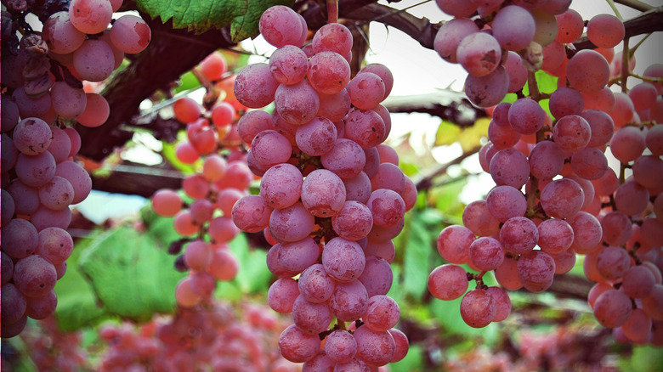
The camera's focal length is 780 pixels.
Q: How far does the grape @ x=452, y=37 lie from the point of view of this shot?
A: Approx. 0.33 m
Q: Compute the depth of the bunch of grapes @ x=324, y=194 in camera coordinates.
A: Approx. 0.34 m
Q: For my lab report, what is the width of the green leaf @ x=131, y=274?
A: Approx. 0.10 m
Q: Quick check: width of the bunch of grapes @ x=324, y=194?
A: Approx. 0.08 m
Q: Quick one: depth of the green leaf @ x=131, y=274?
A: Approx. 0.75 m
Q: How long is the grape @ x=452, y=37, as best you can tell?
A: Approx. 0.02 m
